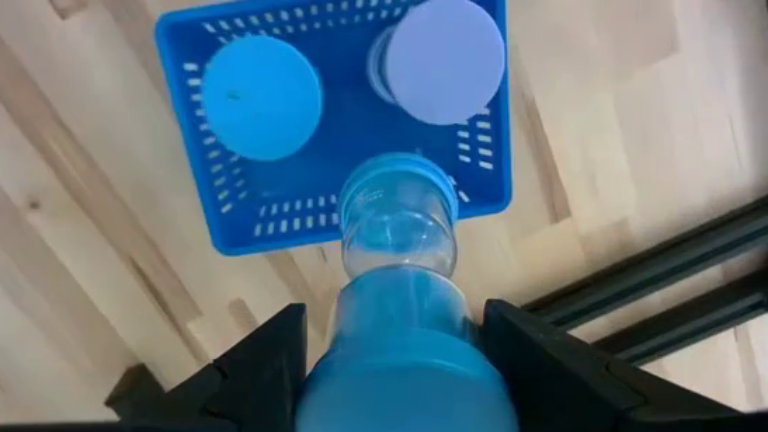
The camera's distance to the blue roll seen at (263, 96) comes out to 7 inches.
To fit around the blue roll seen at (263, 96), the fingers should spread 2 inches.
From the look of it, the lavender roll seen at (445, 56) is 7 inches from the camera.
